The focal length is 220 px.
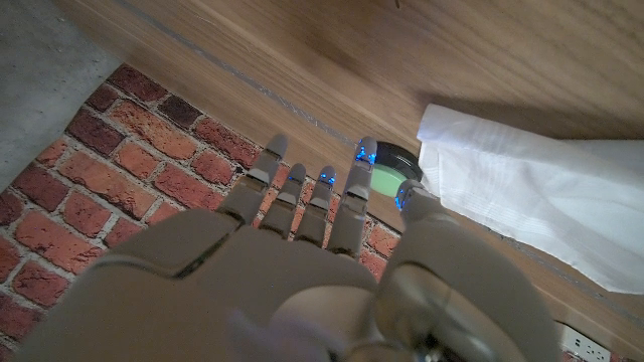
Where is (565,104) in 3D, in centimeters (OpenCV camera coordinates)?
(15.3, -5.0, 14.3)

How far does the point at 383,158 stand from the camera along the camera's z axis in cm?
27.7

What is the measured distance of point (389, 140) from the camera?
0.881 ft

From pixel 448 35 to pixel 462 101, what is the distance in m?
0.052

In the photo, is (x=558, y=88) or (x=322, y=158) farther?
(x=322, y=158)

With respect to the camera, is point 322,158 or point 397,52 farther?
point 322,158

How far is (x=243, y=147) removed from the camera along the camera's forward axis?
55.3 centimetres

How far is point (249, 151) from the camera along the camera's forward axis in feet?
1.820

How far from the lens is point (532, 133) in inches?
6.73

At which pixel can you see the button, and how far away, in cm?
(387, 180), 28.6 cm

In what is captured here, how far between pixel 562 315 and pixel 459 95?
2.064 feet

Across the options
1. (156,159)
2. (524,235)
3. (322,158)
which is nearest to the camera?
(524,235)

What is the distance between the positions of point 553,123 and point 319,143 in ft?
0.907

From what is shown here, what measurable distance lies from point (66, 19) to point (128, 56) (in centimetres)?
13.6

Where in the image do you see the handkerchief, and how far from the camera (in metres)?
(544,191), 0.206 metres

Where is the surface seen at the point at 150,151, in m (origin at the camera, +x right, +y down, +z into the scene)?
(-0.399, -0.079, 0.508)

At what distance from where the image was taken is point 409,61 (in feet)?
0.562

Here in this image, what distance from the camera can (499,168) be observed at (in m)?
0.204

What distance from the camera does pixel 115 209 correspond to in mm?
475
